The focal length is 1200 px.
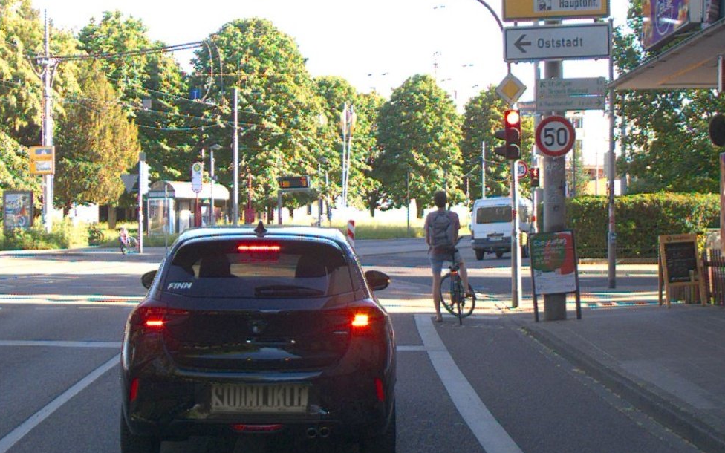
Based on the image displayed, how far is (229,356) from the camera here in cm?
692

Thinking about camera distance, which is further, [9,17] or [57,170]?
[9,17]

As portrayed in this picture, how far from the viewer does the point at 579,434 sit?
28.5 ft

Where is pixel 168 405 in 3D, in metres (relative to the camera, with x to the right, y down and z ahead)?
(-1.12, 0.98, 6.89)

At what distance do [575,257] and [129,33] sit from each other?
4565 centimetres

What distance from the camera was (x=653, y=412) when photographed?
31.8 ft

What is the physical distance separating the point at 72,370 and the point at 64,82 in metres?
49.8

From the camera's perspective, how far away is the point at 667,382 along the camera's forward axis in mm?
10269

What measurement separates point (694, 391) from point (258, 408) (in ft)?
14.4

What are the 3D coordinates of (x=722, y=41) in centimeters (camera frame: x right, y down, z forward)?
(409, -201, 1385)

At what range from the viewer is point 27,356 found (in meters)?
12.8

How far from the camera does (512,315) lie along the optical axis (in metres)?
19.1

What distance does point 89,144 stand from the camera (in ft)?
204

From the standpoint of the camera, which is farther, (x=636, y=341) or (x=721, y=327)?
(x=721, y=327)

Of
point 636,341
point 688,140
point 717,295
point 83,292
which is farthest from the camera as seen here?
point 688,140

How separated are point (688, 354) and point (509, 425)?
3.84 meters

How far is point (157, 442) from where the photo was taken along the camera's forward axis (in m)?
7.21

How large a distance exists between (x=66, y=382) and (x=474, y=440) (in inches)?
168

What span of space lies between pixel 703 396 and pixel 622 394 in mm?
1155

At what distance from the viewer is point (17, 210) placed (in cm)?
5529

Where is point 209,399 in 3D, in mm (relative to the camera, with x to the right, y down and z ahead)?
(-840, 905, 6532)

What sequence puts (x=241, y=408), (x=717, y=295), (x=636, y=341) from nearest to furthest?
(x=241, y=408) → (x=636, y=341) → (x=717, y=295)

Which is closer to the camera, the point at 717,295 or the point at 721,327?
the point at 721,327
